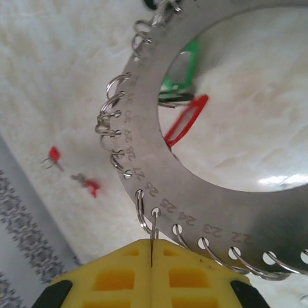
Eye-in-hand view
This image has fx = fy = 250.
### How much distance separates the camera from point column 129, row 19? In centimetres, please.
20.1

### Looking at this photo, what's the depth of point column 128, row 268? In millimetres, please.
71

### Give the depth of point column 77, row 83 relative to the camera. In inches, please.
11.6

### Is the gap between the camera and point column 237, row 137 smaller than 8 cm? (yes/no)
no

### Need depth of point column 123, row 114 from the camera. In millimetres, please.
139

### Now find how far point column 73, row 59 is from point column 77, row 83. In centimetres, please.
2.8

